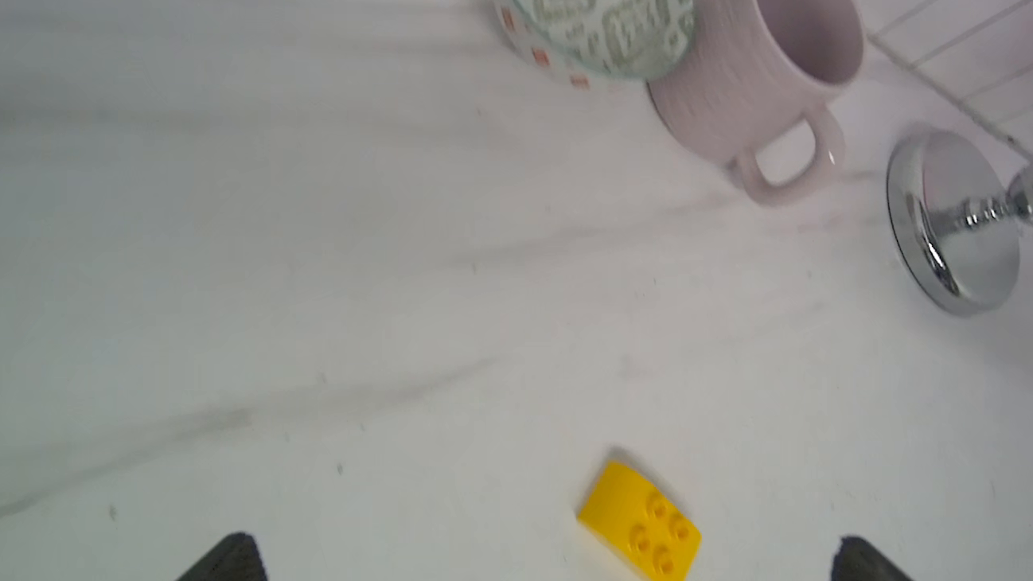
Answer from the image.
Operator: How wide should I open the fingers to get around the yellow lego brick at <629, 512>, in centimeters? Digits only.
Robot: 3.3
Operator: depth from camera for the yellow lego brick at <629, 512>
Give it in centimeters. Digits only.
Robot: 25.4
